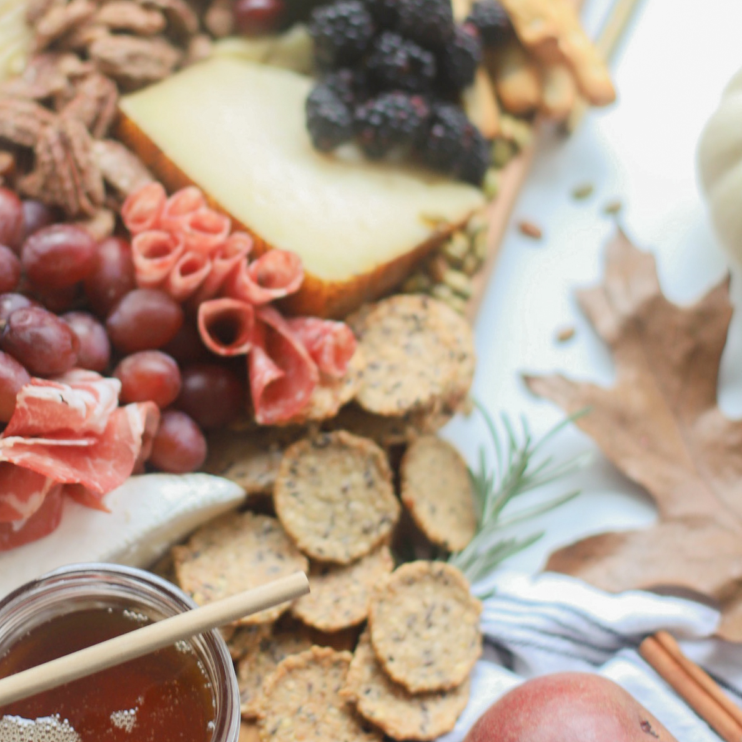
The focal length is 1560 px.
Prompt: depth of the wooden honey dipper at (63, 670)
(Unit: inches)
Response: Its depth is about 15.8 inches.

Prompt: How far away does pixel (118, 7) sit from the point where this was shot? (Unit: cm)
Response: I'd say 54.1 centimetres.

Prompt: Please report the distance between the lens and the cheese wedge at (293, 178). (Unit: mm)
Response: 523 millimetres, roughly.

